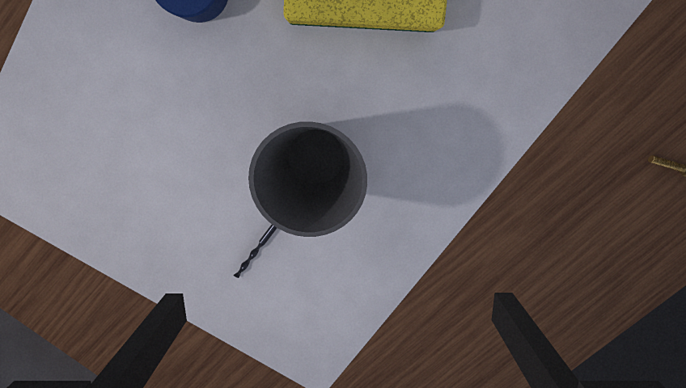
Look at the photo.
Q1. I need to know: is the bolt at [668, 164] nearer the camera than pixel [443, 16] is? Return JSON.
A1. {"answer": false}

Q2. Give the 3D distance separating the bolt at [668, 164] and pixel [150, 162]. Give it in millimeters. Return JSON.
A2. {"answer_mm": 409}

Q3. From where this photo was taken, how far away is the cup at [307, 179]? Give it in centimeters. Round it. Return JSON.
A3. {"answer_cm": 31}

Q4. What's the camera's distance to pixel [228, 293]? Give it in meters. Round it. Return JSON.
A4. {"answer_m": 0.35}

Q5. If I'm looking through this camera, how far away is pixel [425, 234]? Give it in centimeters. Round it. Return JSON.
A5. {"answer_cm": 33}

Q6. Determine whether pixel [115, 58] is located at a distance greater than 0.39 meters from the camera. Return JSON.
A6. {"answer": false}

